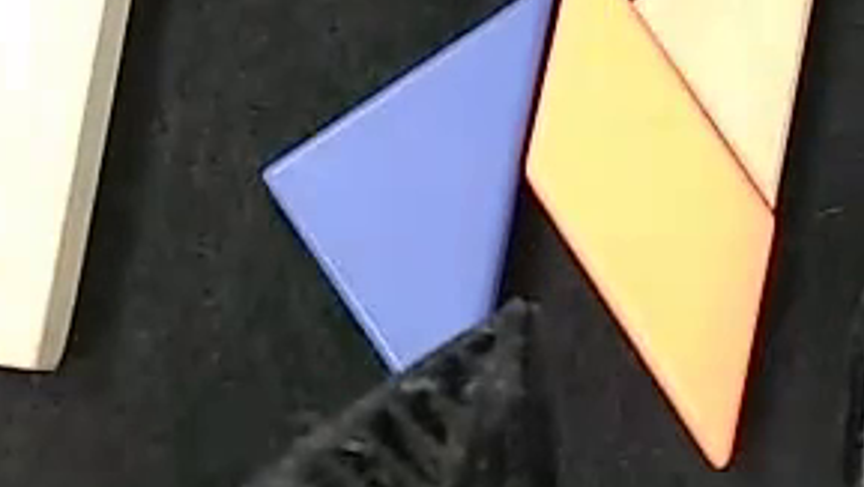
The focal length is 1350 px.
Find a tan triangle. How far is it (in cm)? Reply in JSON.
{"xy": [751, 22], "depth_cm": 18.8}
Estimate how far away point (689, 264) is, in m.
0.184
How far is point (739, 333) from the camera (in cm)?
18.4
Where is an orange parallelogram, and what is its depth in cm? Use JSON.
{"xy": [653, 186], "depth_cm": 18.5}
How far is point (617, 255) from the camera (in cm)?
18.4
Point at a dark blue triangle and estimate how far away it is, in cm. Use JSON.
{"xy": [420, 171], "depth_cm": 18.4}
